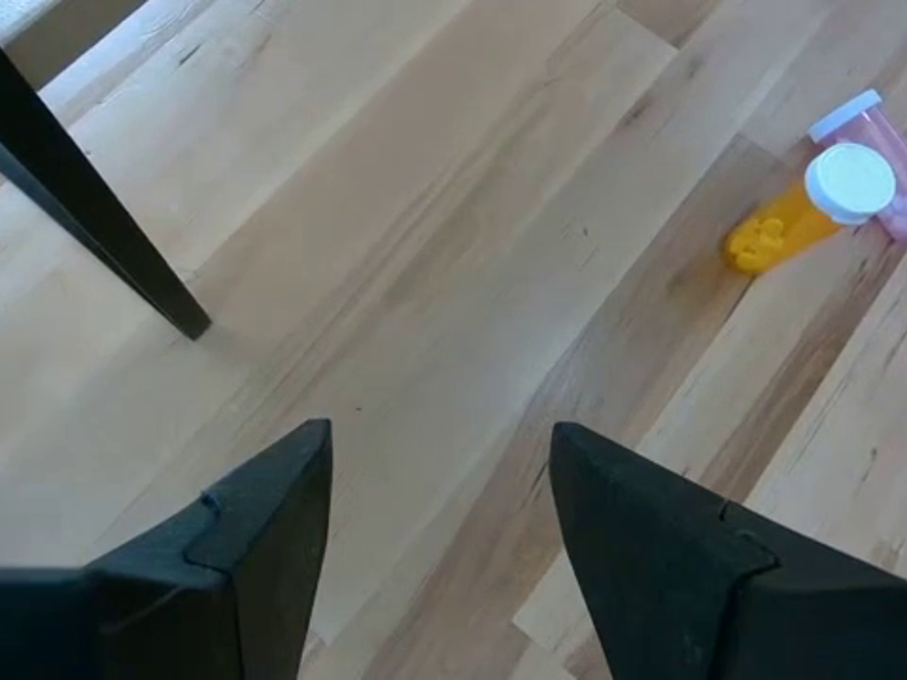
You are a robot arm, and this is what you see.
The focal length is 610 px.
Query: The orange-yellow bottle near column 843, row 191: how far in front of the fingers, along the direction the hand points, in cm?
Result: Roughly 11.2 centimetres.
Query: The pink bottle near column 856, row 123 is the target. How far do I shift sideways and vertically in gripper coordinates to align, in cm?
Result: In the gripper's frame, pointing the fingers straight at the pink bottle near column 856, row 123 calls for a shift of 18.7 centimetres right and 5.6 centimetres up.
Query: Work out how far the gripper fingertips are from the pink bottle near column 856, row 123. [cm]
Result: Estimated at 26.7 centimetres.
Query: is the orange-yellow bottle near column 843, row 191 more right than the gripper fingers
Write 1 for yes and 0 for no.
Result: 1
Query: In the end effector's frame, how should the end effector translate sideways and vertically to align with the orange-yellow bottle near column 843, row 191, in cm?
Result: Move the gripper 13.9 centimetres right and 3.4 centimetres up.
